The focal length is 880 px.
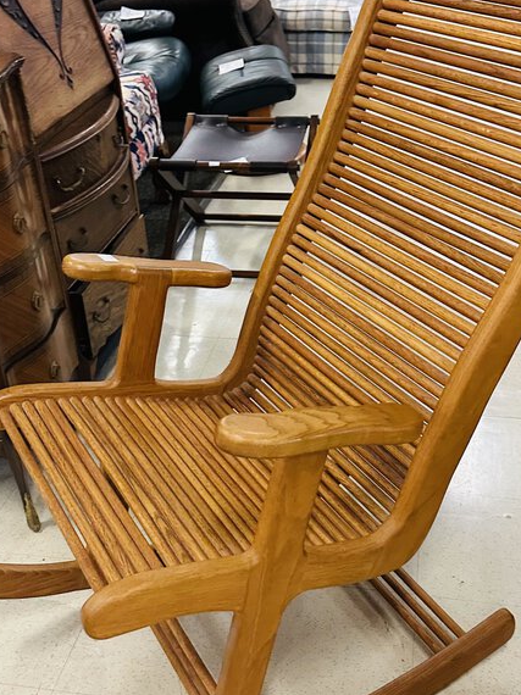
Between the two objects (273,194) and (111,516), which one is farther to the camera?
(273,194)

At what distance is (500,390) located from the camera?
98.1 inches

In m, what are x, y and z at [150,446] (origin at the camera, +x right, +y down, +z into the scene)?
(-0.20, 0.18, 1.57)

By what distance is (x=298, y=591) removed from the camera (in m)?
1.33

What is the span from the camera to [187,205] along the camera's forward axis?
3.54 metres

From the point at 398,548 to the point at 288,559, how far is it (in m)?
0.23

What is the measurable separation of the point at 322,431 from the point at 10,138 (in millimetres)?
1111

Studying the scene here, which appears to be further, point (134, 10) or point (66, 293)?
point (134, 10)

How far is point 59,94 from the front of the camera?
2.29 m

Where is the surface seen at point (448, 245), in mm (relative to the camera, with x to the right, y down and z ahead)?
(329, -178, 1531)

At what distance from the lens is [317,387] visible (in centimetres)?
170

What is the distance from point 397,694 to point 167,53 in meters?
3.39

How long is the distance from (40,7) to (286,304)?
1.07 m

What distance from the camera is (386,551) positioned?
1386mm

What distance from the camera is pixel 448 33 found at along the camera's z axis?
157 cm

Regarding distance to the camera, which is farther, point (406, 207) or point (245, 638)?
point (406, 207)

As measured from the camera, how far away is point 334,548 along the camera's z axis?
1342mm

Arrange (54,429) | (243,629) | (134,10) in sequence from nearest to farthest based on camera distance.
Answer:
(243,629), (54,429), (134,10)

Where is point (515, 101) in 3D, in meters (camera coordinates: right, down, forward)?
(0.42, -0.41, 1.45)

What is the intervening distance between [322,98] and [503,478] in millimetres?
3376

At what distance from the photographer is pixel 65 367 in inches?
87.8

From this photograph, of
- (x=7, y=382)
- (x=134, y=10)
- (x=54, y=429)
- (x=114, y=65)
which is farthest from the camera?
(x=134, y=10)

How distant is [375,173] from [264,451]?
0.81 m
